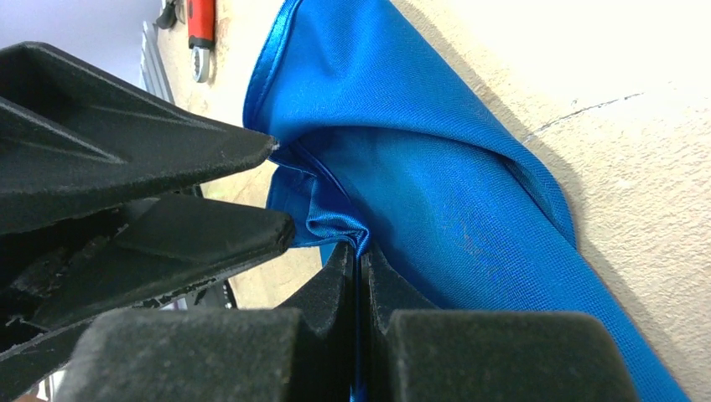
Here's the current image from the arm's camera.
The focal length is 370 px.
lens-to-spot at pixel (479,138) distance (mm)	96
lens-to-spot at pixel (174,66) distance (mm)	409
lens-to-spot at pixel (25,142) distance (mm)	94
